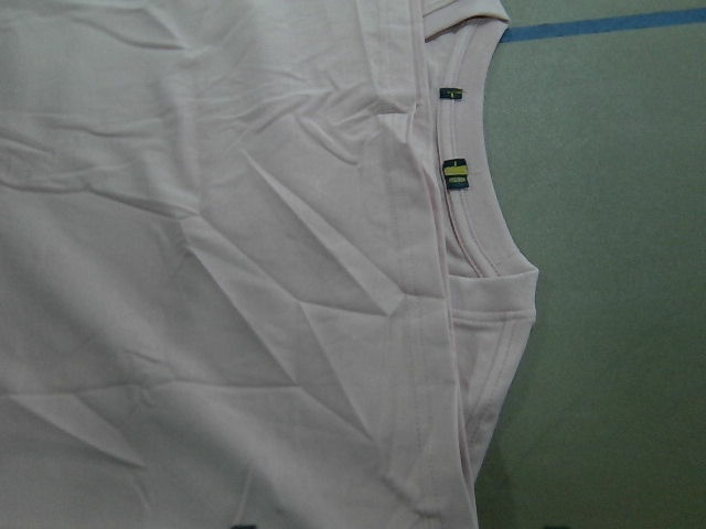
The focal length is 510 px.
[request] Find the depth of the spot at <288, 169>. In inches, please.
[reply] About 11.0in.
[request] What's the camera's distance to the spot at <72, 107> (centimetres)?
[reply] About 31.4cm from the camera.
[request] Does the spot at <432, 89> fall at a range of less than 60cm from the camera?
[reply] Yes
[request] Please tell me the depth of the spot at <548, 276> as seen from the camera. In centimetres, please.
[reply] Estimated at 24.0cm.
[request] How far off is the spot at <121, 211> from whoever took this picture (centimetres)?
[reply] 28.2cm, roughly.
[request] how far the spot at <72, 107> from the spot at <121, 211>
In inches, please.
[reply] I get 3.4in.
